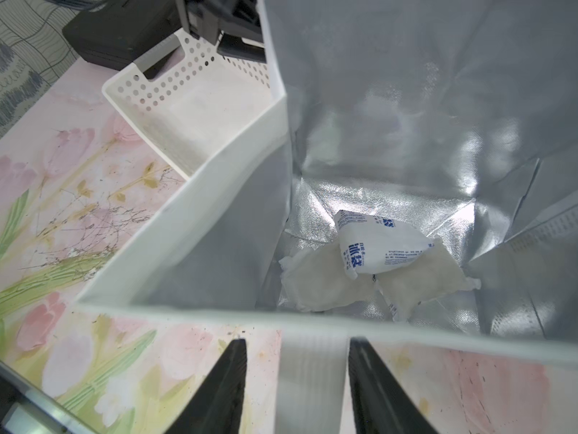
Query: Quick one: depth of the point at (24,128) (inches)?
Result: Somewhere near 18.9 in.
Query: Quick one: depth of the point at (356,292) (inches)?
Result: Somewhere near 10.7 in.
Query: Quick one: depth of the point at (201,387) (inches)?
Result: Somewhere near 2.8 in.
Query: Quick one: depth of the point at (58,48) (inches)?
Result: Somewhere near 21.5 in.
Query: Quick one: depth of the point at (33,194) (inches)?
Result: Somewhere near 16.4 in.
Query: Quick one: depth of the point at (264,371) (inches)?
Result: Somewhere near 11.1 in.
